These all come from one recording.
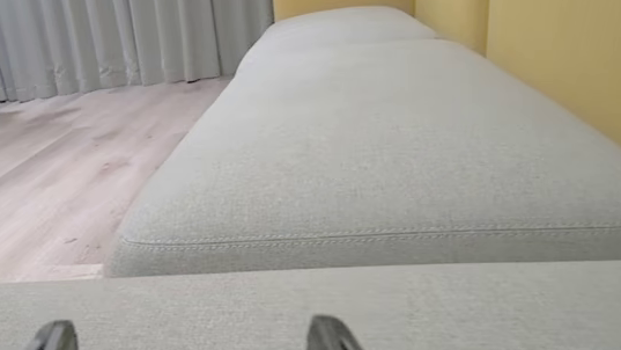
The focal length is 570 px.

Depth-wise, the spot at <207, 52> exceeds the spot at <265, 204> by 3076mm.
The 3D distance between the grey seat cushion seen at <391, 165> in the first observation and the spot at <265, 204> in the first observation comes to 136mm.
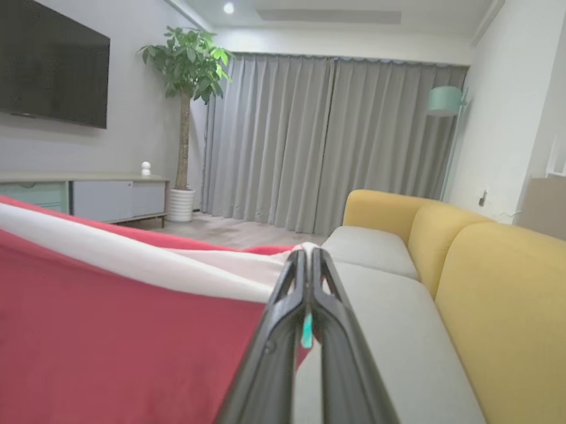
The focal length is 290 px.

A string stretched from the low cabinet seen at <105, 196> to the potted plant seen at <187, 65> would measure 1502mm.
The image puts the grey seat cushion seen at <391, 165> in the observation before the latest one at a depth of 621mm.
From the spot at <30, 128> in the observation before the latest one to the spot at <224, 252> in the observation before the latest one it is 2684mm.
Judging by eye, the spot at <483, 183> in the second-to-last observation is 581mm from the camera.
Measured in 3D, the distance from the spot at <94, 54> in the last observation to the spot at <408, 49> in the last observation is 2901mm.
